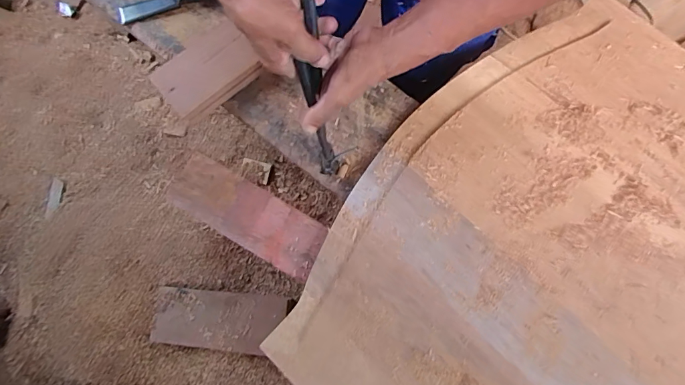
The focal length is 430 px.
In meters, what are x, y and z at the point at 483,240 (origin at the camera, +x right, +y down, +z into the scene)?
(0.176, 0.060, 0.534)

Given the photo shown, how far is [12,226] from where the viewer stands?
78.7 centimetres

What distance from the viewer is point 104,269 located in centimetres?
68.0

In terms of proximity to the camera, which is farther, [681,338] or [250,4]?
[681,338]

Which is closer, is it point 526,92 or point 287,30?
point 287,30

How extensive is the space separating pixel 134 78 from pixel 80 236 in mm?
335

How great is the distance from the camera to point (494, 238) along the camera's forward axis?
1.756ft

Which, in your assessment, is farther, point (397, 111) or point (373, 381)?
point (397, 111)

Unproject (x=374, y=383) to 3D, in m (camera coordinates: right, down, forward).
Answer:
(0.037, 0.222, 0.496)

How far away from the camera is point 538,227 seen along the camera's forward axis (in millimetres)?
534

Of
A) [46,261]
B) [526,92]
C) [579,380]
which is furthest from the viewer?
[46,261]

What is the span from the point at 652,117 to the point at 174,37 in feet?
2.23

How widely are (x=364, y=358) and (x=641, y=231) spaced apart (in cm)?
38.0

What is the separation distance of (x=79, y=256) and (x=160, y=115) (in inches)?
10.86

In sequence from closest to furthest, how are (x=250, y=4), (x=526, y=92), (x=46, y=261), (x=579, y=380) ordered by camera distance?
(x=250, y=4) < (x=579, y=380) < (x=526, y=92) < (x=46, y=261)

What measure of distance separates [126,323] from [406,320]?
0.43 meters

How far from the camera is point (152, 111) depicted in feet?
2.58

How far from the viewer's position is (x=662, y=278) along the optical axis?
51.9 cm

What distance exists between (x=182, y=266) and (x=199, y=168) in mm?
194

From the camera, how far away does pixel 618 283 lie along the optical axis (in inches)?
20.31

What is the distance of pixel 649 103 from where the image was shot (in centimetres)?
58.0

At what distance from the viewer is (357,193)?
0.56m

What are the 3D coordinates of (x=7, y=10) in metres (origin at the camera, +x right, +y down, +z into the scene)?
(-0.923, -0.501, 1.172)
